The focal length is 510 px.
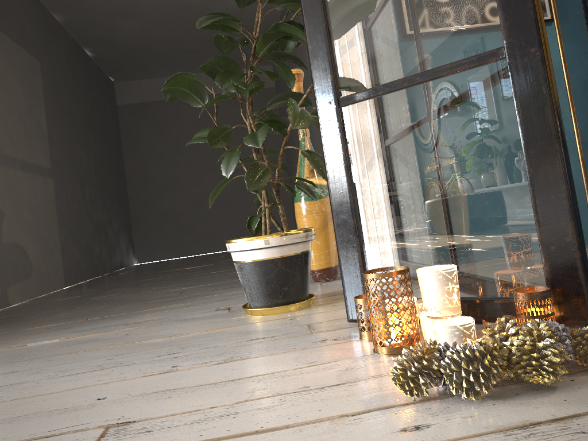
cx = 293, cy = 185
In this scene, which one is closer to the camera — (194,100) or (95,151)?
(194,100)

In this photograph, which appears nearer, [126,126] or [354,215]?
[354,215]

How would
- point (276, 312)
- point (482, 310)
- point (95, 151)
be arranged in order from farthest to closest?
1. point (95, 151)
2. point (276, 312)
3. point (482, 310)

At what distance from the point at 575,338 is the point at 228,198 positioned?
25.1 ft

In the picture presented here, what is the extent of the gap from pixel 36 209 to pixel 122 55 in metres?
3.40

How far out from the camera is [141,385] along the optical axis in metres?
1.20

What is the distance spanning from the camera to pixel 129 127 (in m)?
8.35

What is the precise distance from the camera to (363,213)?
1472 millimetres

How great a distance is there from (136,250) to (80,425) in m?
7.56

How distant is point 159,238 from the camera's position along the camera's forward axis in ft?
27.1

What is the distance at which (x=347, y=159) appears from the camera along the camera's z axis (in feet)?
4.90

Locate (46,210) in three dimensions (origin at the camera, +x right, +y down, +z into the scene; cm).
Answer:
(-231, 23, 475)

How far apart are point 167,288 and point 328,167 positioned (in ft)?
7.47

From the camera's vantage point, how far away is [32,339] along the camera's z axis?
2100mm

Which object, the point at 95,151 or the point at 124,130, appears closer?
the point at 95,151

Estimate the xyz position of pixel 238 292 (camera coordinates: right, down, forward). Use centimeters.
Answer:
(-30, 56, 269)

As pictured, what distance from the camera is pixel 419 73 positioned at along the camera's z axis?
1.35 meters

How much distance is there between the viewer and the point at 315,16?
60.7 inches

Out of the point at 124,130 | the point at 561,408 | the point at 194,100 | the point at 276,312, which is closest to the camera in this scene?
the point at 561,408

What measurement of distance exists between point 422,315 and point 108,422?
2.19ft

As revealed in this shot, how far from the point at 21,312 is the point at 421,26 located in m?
3.12

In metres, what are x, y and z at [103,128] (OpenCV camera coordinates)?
(-2.72, -0.82, 7.25)

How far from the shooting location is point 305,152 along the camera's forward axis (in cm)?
194
